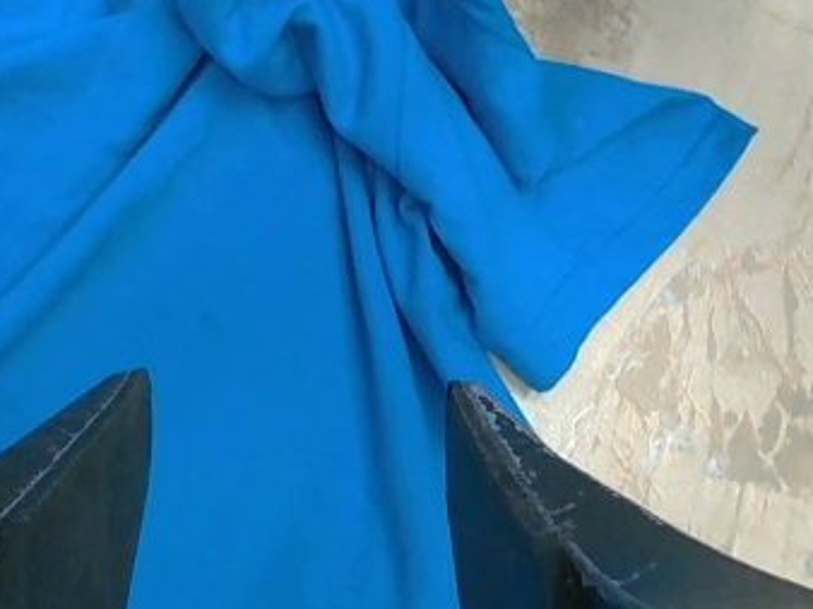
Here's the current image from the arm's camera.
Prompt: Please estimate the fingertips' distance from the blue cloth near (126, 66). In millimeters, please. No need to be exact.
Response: about 210 mm

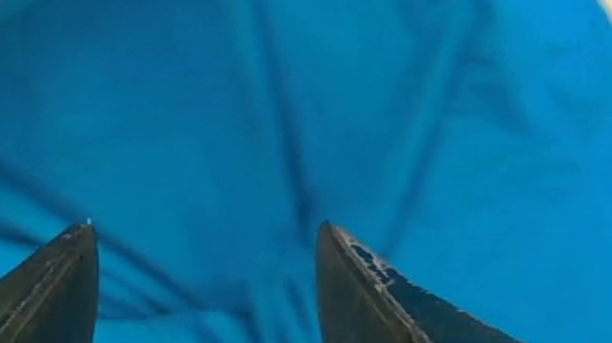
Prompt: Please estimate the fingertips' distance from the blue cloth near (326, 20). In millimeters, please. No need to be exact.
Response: about 161 mm

